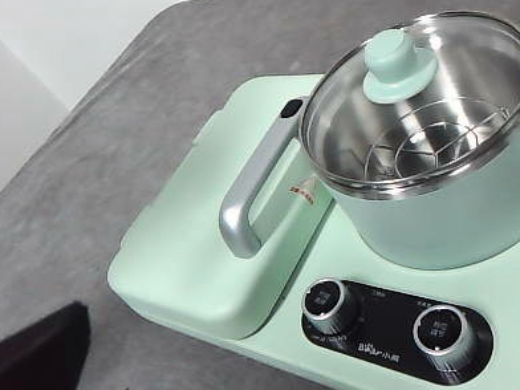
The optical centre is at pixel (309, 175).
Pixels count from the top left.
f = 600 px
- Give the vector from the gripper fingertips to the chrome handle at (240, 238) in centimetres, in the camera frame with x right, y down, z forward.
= (-5.0, 1.5, 30.4)
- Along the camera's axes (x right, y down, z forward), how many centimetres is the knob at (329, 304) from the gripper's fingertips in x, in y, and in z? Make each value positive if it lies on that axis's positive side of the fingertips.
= (1.3, 5.5, 27.1)
